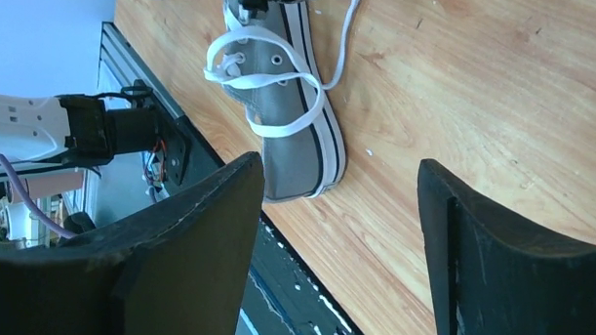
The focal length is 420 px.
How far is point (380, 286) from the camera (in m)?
0.322
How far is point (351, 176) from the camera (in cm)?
33.7
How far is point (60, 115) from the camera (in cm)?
48.2
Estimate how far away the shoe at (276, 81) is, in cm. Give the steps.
True size ≈ 9.9 cm
Edge pixels: (205, 76), (333, 86)
Size in the image = √((333 - 205)² + (86 - 76)²) = 128 px
Distance = focal length · true size / size in the image = 420 · 9.9 / 128 = 32.5 cm
